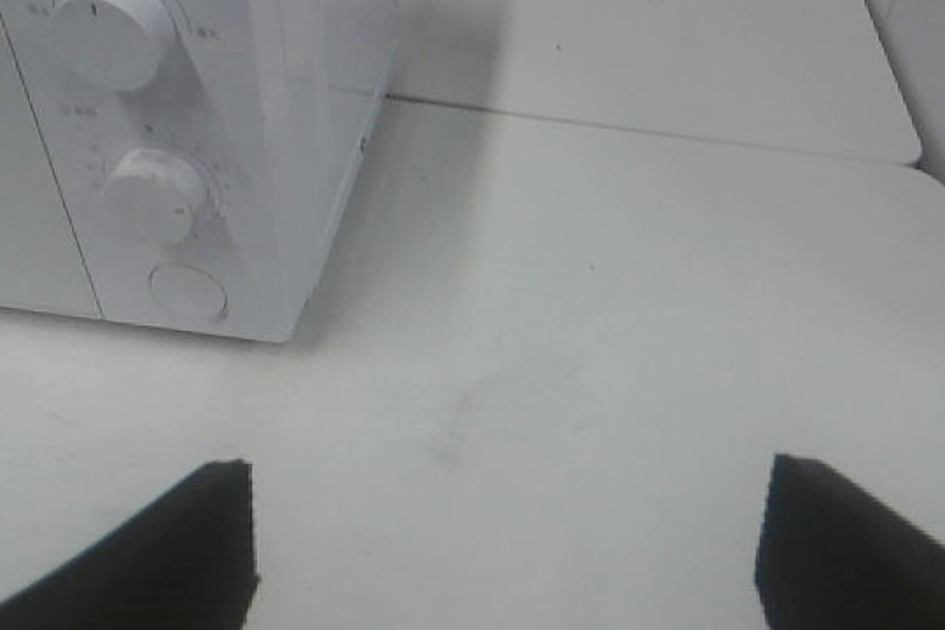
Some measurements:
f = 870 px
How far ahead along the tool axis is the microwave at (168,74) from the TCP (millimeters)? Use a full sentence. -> Measured along the approach axis, the fingertips are short of the microwave at (168,74) by 234 millimeters.
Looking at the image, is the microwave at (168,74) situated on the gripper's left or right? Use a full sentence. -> With respect to the fingers, the microwave at (168,74) is located on the left.
